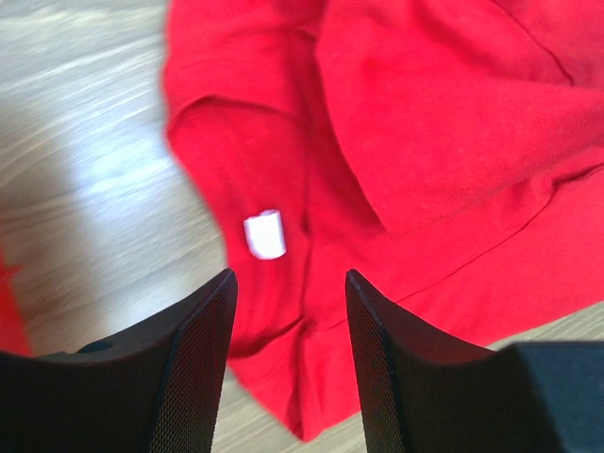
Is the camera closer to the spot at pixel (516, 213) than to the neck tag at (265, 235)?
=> no
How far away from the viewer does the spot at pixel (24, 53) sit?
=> 17.4 cm
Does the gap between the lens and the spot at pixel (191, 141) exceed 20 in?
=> no
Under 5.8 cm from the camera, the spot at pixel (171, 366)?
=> no
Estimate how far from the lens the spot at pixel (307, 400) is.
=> 23.5 cm
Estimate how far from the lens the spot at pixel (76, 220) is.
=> 19.5 cm
